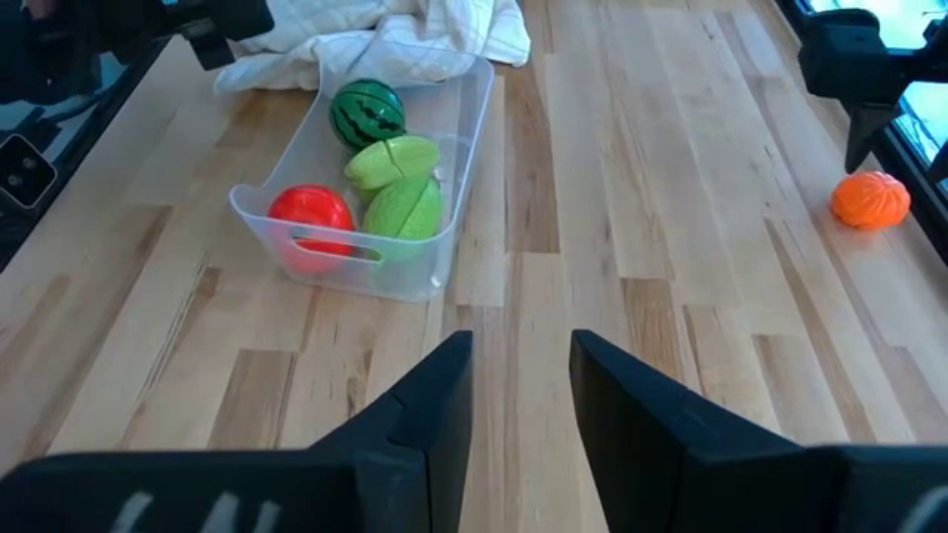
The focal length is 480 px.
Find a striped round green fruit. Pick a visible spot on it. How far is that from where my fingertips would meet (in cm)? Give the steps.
Where the fingertips would meet: at (528, 352), depth ≈ 10.9 cm
Striped round green fruit: at (366, 110), depth ≈ 38.0 cm
Ahead = object depth − fingertip depth = 38.0 − 10.9 = 27.1 cm
Right of the fingertips ≈ -10.2 cm
Down from the fingertips ≈ -14.5 cm
Distance = √(ahead² + right² + down²) = √(27.1² + (-10.2)² + (-14.5)²) = 32.4 cm
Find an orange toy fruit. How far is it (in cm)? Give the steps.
Location: (870, 194)
Edges: (870, 172), (870, 228)
Span in pixels = 228 − 172 = 56 px
Physical span ≈ 4.6 cm
Depth = focal length × physical span ÷ span in pixels = 480 × 4.6 ÷ 56 = 39.4 cm
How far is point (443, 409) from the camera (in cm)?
6.8
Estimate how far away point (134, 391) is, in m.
0.295
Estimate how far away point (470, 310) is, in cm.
34.2
